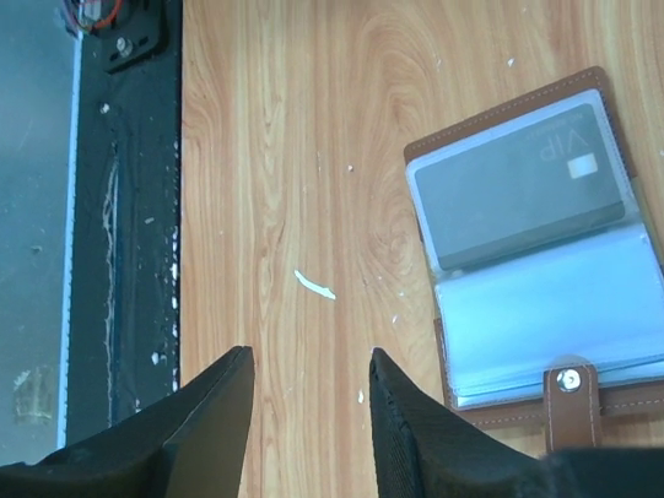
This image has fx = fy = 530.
<question>quick check: the dark grey card left or right of the tool tip</question>
<answer>Right.</answer>
<question>How much approach distance remains between the fingertips and the dark grey card?</question>
<answer>11.3 cm.</answer>
